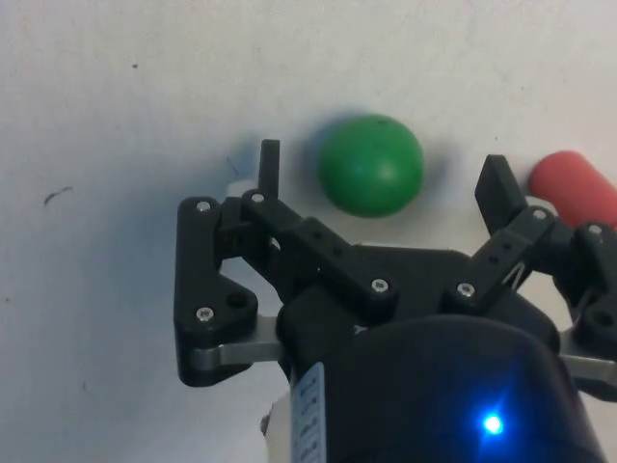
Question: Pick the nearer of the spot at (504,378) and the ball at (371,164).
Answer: The spot at (504,378)

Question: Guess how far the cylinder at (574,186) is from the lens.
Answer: About 10.2 in

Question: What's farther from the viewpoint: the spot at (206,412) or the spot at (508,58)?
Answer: The spot at (206,412)

